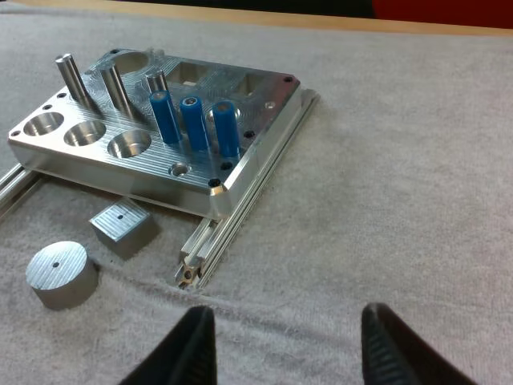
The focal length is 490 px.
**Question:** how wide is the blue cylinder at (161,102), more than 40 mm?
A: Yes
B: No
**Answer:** B

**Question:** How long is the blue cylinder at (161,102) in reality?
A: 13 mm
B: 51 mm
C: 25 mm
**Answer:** B

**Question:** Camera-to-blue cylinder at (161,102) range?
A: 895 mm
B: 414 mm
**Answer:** B

